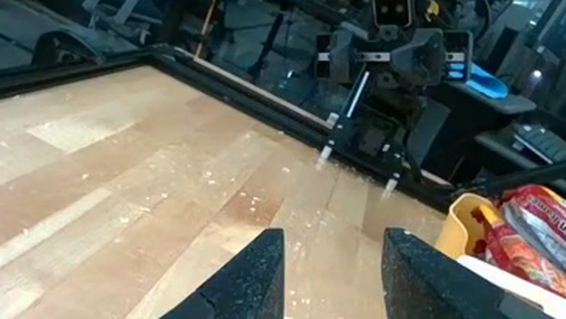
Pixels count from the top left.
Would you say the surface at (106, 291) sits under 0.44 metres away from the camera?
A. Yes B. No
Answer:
A. Yes
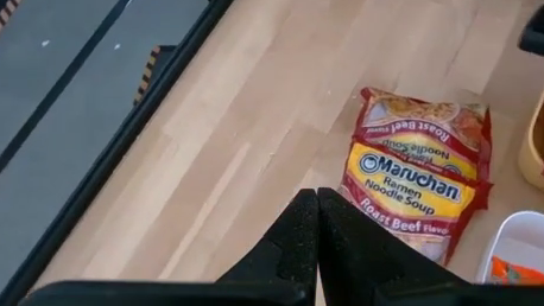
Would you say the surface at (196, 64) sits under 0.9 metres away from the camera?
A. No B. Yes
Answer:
B. Yes
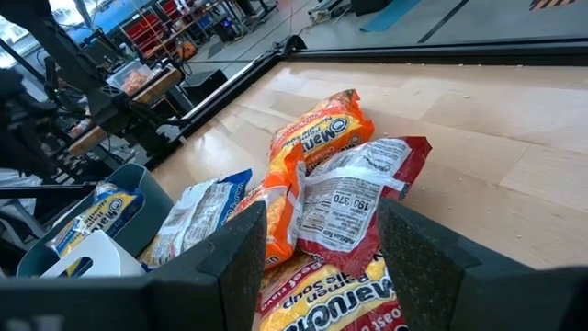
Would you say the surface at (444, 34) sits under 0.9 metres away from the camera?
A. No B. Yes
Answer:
A. No
